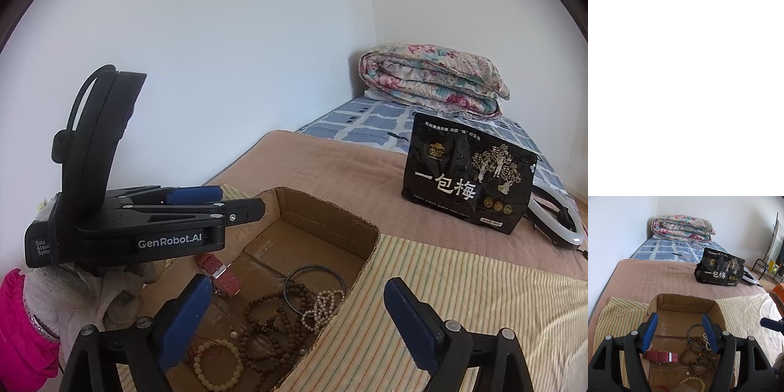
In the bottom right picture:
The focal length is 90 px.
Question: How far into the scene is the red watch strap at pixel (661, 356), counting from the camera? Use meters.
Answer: 0.128

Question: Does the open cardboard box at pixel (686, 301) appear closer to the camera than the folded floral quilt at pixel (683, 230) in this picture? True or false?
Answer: True

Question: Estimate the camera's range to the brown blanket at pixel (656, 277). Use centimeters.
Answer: 36.6

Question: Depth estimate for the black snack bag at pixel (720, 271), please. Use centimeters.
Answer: 38.1

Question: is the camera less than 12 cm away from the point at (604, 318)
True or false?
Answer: False

